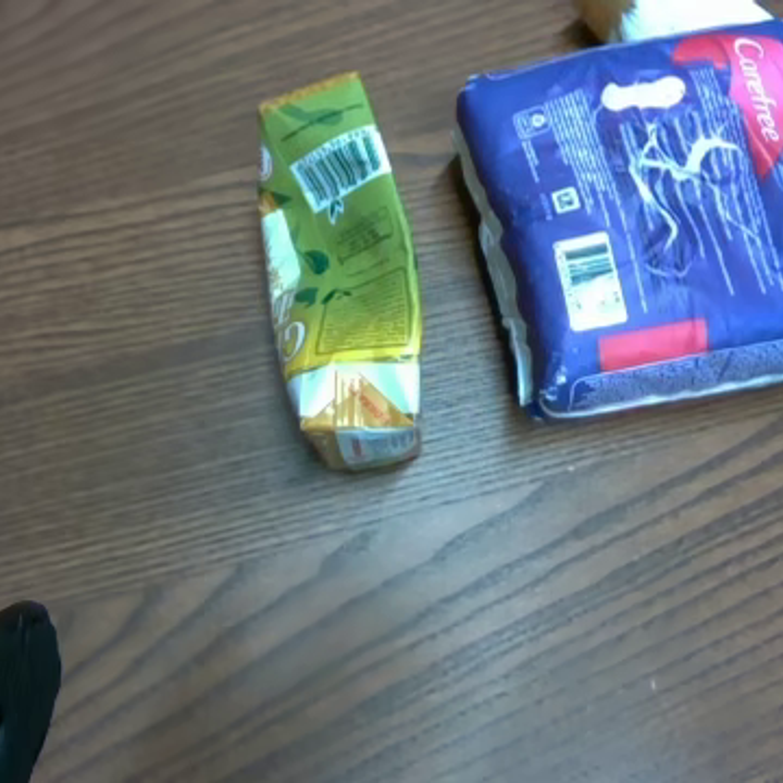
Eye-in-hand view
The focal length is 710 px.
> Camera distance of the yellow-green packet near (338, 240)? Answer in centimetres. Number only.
25.4
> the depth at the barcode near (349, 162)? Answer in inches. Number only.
9.6
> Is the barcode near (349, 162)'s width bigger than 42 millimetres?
no
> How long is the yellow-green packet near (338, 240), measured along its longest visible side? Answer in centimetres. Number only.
13.5
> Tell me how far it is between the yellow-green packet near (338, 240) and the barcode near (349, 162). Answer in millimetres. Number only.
27
